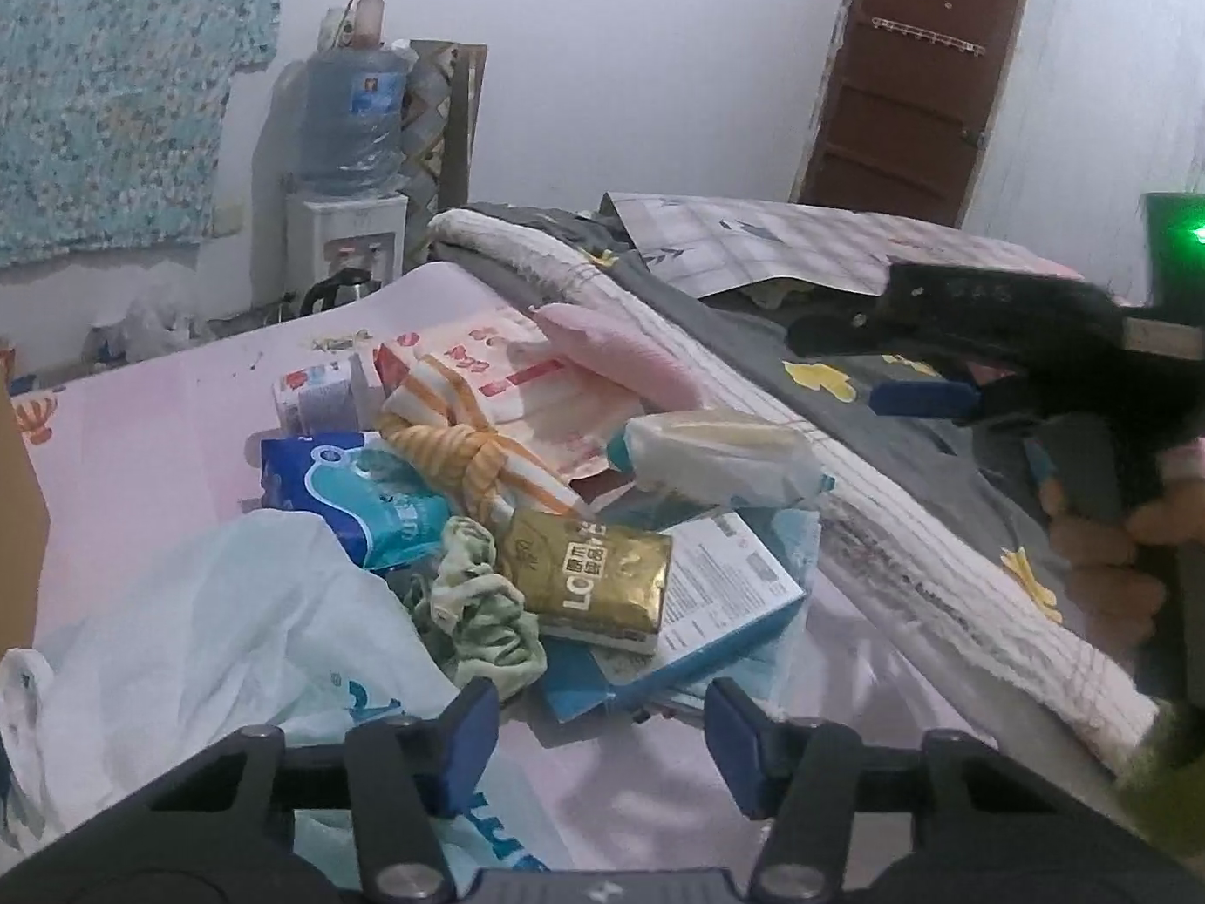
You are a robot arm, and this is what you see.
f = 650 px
Prompt: Would you mind estimating how wide the gold packet is?
Response: 6.9 centimetres

Prompt: The pink pillow near 603,344 length?
Response: 11.7 centimetres

Prompt: What is the depth value of the white plastic bag near 255,623?
Response: 16.0 centimetres

Prompt: Tell me: the pink pillow near 603,344 or the gold packet, which is nearer the camera?
Response: the gold packet

